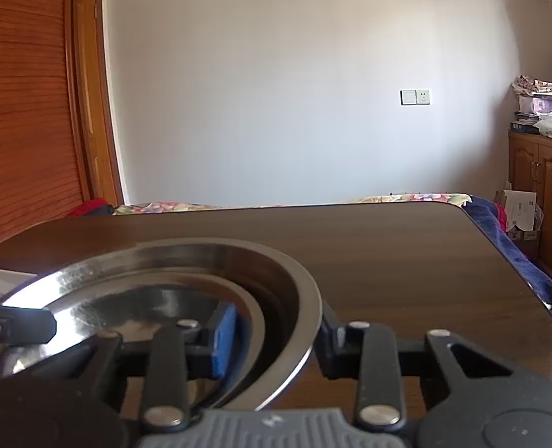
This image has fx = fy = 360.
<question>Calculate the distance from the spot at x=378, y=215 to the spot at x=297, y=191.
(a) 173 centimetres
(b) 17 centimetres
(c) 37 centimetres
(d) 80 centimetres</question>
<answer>a</answer>
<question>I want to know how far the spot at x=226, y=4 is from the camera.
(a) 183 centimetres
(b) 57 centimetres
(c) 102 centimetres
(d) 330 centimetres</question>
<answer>a</answer>
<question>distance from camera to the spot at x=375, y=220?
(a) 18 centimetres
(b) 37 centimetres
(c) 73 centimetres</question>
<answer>b</answer>
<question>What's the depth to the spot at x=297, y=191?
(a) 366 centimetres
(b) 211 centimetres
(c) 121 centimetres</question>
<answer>b</answer>
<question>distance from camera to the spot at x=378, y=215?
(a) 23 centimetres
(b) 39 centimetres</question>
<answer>b</answer>
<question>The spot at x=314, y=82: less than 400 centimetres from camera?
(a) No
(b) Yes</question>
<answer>b</answer>
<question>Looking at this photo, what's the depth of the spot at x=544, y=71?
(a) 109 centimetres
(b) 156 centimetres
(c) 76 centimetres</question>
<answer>b</answer>
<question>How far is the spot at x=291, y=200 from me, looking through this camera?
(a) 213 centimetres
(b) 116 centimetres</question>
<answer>a</answer>
